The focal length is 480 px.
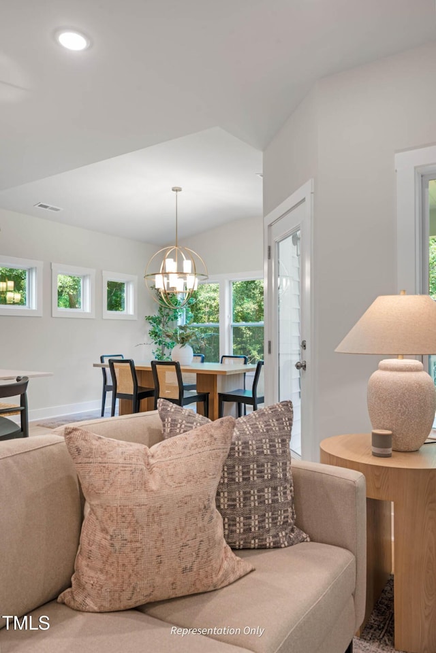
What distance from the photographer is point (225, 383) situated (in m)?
5.36

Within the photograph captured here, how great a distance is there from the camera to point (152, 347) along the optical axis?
8352mm

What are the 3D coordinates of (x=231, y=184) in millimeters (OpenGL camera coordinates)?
(164, 1758, -5996)

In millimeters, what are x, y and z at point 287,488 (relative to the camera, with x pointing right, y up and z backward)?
(227, -529, -1577)

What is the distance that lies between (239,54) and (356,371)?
1.86 m

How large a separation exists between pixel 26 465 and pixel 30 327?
539 centimetres

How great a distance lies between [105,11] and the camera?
2.29m

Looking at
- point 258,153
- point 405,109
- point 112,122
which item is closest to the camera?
point 405,109

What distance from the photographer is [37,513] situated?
1223 mm

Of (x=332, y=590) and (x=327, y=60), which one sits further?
(x=327, y=60)

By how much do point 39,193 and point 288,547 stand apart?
534cm

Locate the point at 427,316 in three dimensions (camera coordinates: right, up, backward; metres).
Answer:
(0.80, 0.04, -1.86)

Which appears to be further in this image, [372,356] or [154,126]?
[154,126]

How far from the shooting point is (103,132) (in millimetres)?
3572

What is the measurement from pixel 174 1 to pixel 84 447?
2.04 metres

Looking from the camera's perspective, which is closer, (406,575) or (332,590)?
(332,590)

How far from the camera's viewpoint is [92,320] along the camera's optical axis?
23.5 feet

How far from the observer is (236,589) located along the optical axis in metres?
1.26

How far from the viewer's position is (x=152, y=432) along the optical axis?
170 cm

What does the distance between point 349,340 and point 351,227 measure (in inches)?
40.7

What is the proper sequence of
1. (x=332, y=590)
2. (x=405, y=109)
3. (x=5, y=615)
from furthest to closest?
1. (x=405, y=109)
2. (x=332, y=590)
3. (x=5, y=615)

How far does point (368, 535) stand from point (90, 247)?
6.17 metres

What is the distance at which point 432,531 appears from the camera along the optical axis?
1690 mm
